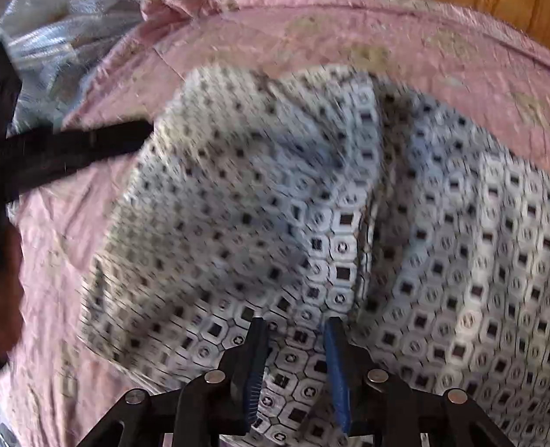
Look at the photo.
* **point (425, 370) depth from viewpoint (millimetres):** 107
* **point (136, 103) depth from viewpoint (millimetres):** 337
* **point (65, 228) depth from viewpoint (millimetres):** 264
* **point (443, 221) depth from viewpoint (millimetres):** 138
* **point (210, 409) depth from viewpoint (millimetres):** 65
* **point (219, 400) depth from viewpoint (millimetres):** 70
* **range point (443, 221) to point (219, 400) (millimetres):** 149
